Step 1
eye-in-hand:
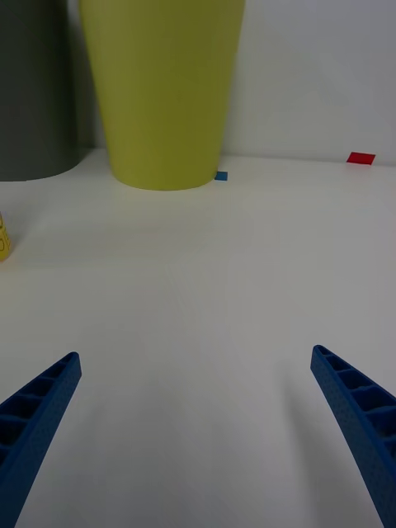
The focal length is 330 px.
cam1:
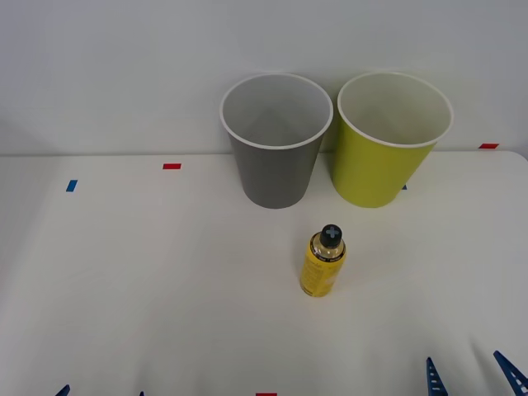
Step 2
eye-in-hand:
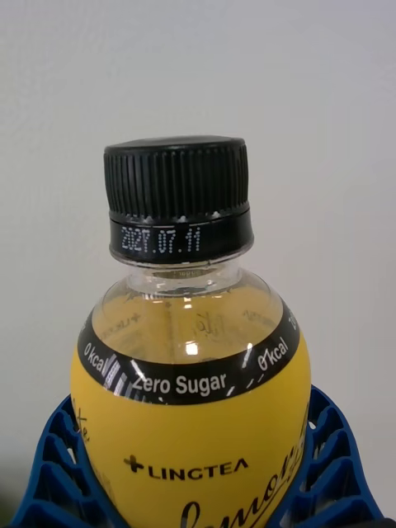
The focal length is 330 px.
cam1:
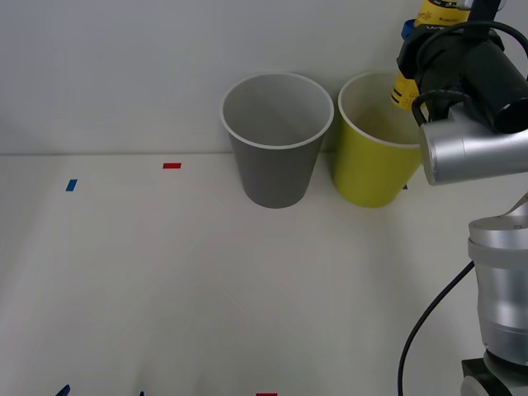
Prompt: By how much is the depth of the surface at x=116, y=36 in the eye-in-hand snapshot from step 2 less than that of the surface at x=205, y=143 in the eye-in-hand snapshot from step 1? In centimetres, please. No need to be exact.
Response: 18

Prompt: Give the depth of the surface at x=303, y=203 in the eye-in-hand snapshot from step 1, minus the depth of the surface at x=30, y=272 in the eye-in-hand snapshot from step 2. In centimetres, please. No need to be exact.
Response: 16

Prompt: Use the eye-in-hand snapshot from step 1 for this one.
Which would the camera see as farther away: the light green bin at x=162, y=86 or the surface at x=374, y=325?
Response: light green bin at x=162, y=86

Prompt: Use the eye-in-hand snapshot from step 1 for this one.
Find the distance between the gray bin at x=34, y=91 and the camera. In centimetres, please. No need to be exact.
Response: 39

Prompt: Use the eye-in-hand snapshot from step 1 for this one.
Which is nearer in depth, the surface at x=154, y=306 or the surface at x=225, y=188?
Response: surface at x=154, y=306

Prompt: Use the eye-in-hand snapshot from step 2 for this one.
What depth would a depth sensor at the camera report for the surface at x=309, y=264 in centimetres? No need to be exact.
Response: 26

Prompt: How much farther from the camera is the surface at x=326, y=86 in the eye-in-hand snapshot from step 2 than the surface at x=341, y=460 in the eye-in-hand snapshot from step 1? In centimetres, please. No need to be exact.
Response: 9

